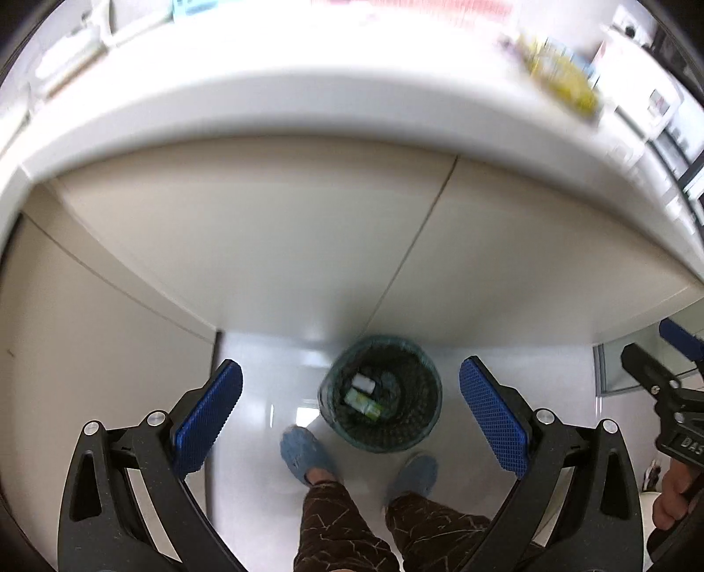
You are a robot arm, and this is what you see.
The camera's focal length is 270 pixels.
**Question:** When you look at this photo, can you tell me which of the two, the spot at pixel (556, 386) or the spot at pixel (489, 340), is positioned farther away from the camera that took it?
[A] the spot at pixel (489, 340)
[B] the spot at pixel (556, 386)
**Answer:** [B] the spot at pixel (556, 386)

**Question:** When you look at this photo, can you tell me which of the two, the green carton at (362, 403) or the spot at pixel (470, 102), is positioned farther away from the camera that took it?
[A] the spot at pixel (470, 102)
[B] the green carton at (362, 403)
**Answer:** [B] the green carton at (362, 403)

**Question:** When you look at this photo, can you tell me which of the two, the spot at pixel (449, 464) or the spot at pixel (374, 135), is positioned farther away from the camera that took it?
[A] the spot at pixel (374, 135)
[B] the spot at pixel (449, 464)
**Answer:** [B] the spot at pixel (449, 464)

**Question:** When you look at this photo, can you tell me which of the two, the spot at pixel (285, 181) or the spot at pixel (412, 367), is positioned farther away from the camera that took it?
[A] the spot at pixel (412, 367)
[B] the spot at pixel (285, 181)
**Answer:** [A] the spot at pixel (412, 367)

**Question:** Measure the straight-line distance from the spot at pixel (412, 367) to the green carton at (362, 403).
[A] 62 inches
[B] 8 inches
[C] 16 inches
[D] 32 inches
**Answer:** [B] 8 inches

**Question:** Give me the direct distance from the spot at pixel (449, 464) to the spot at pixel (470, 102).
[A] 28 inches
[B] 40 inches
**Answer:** [B] 40 inches

